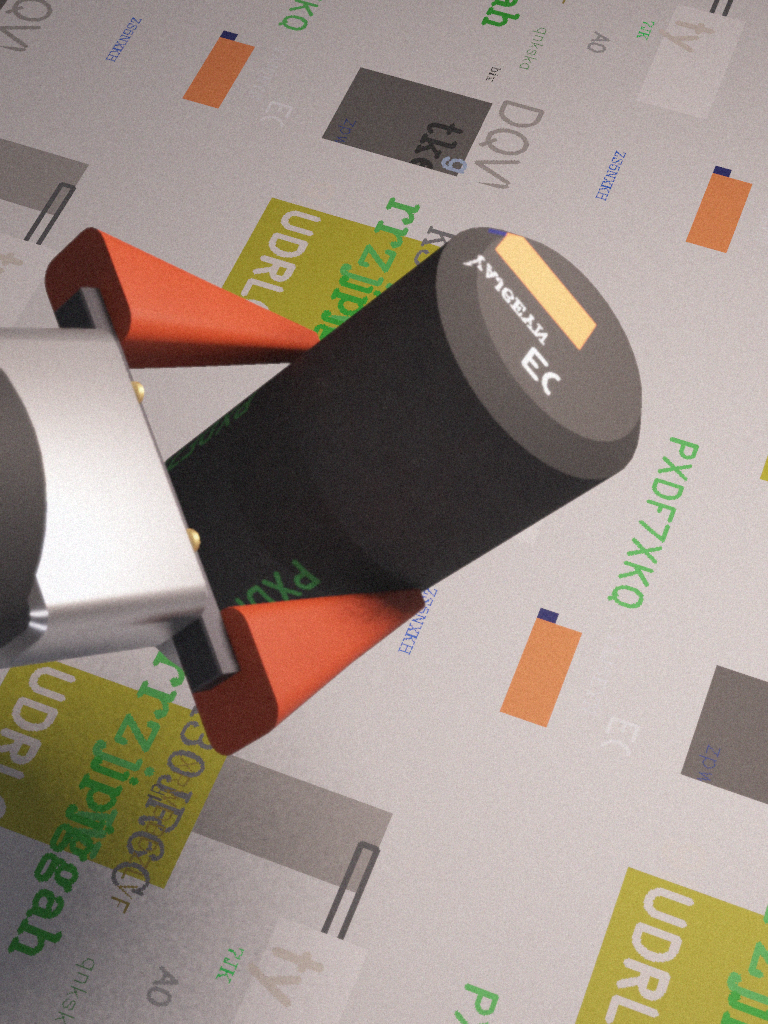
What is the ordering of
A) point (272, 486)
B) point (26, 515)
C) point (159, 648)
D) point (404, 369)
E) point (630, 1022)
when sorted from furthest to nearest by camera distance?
point (630, 1022) > point (159, 648) > point (272, 486) > point (404, 369) > point (26, 515)

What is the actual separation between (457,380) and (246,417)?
0.068 metres

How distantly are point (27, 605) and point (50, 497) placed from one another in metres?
0.023

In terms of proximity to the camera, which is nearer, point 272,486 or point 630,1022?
point 272,486

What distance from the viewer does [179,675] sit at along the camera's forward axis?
58.9 cm

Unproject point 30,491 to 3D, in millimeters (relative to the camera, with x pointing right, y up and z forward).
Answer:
(-62, 4, 322)

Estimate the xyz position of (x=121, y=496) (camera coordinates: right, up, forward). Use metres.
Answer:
(-0.052, 0.003, 0.359)

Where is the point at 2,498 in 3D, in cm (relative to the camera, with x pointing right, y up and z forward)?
(-6.6, 0.2, 31.8)

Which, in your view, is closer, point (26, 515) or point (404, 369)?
point (26, 515)

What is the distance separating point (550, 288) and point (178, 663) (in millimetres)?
133

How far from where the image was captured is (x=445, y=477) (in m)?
0.386

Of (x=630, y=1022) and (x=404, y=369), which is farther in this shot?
(x=630, y=1022)

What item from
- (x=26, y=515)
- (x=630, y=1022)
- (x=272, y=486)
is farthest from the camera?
(x=630, y=1022)

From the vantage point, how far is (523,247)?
15.73 inches

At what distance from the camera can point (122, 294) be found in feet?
1.272

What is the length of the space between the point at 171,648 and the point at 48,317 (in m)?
0.251

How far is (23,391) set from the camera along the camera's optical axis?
354 mm

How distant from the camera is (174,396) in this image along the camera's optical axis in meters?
0.647

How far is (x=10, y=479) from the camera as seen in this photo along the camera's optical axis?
31.9 centimetres

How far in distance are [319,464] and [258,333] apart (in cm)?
3.8

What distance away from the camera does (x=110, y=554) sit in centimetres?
35.0

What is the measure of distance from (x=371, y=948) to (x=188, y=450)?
0.180 meters

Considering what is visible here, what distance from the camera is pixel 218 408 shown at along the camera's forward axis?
2.112ft
